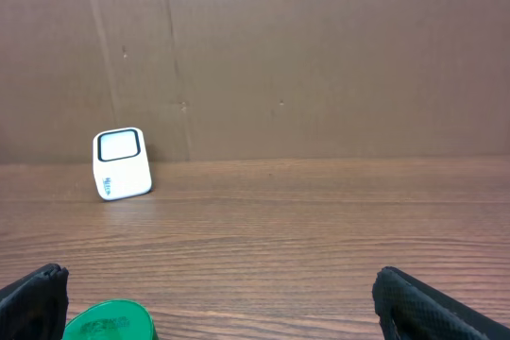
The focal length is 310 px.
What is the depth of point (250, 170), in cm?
59.1
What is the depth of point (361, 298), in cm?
30.7
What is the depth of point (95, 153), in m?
0.53
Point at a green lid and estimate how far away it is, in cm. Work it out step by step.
Position in the image: (116, 320)
Opposite edges: (73, 319), (151, 319)
Size in pixels = 151 - 73 = 78 px
True size ~ 5.5 cm
Distance from the camera = focal length * true size / size in pixels = 310 * 5.5 / 78 = 21.9 cm
